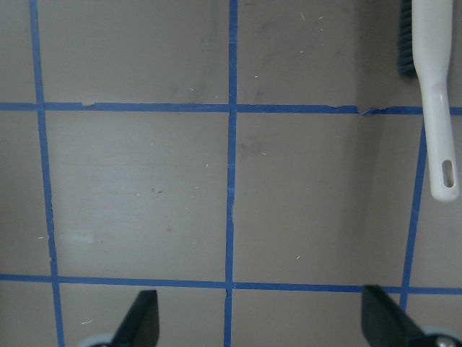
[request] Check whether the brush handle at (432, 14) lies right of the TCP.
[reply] Yes.
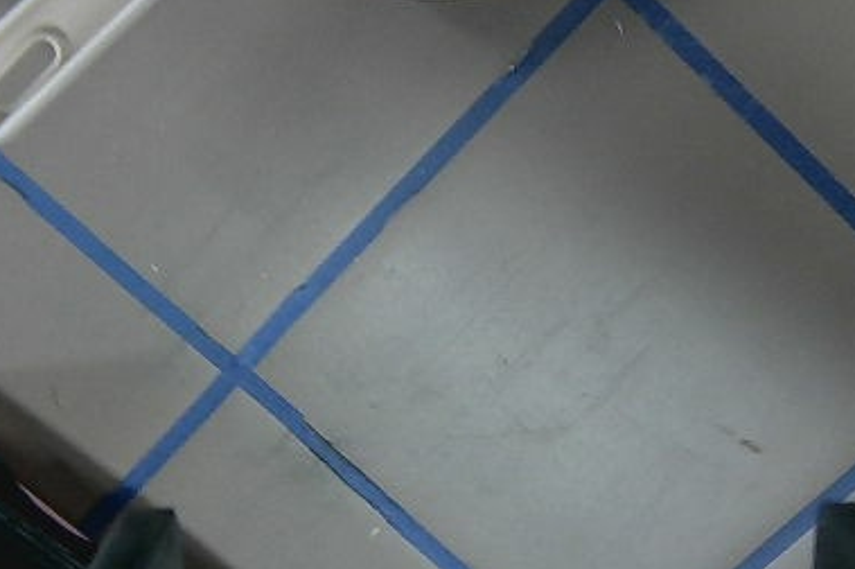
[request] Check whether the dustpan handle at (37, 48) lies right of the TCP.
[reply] No.
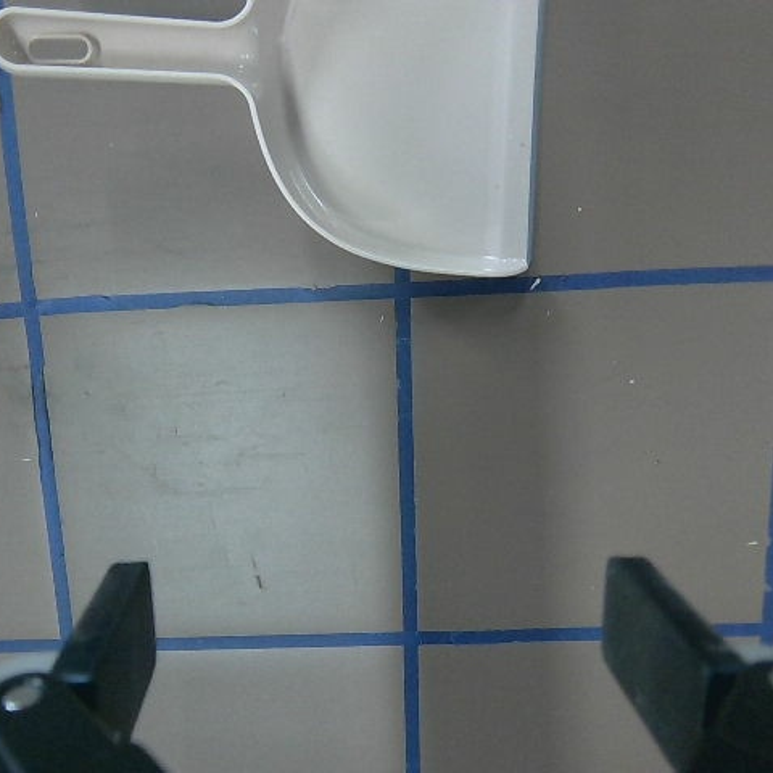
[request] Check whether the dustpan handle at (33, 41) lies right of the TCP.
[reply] No.
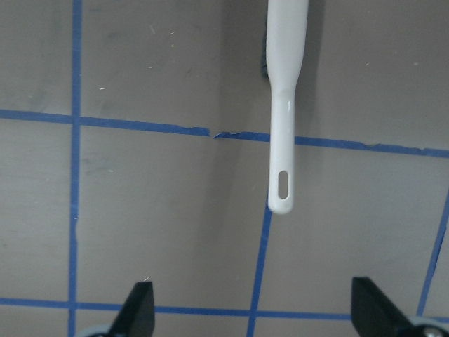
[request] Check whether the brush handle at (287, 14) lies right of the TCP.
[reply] Yes.
